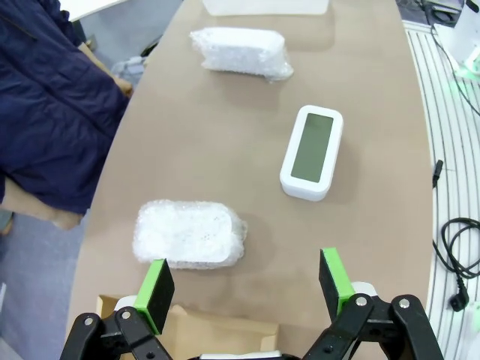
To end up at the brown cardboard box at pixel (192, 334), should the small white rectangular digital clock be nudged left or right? left
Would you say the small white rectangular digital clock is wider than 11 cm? nope
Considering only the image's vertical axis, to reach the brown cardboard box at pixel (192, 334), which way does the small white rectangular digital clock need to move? down
